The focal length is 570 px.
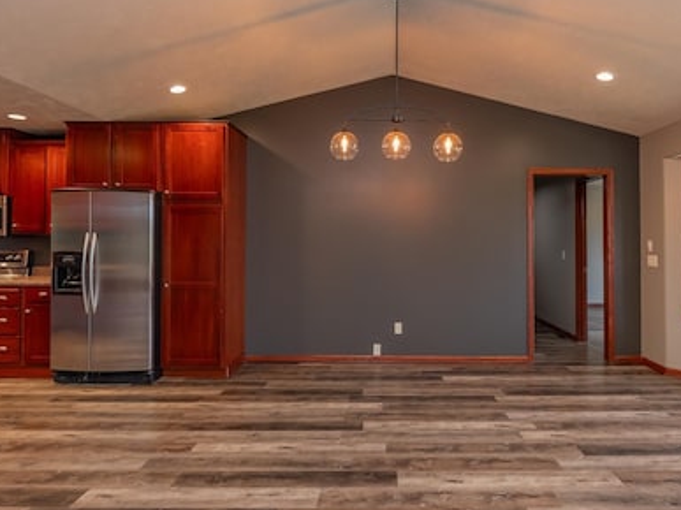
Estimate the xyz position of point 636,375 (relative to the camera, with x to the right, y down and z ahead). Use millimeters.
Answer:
(2869, 1165, 5363)

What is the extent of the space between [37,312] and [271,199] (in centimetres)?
245

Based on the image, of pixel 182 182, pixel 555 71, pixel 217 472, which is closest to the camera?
pixel 217 472

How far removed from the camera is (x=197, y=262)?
552 cm

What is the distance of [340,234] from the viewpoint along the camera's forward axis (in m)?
6.07

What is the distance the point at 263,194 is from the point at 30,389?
2.76 metres

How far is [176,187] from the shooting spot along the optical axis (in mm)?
5501

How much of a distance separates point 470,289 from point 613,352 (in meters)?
1.64

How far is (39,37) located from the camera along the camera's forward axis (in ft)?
12.1

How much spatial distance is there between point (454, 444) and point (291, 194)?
3308mm

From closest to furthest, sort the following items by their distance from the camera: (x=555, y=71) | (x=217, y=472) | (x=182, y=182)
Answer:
(x=217, y=472), (x=555, y=71), (x=182, y=182)

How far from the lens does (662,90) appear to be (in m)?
4.45

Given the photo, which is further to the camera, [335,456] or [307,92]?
[307,92]

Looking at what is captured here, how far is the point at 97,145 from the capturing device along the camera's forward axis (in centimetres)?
554

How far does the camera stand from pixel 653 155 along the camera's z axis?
558cm

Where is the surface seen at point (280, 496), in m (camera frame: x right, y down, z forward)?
(-0.30, 1.24, 3.01)

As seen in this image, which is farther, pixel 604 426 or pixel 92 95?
pixel 92 95

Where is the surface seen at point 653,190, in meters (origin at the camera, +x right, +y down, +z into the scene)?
(3.21, -0.66, 5.58)

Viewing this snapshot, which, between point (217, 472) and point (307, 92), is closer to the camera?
point (217, 472)

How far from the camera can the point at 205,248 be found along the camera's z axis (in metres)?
5.52

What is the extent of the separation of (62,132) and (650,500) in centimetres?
606

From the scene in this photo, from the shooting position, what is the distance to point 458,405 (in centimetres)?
449

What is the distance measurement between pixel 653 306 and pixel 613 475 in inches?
122
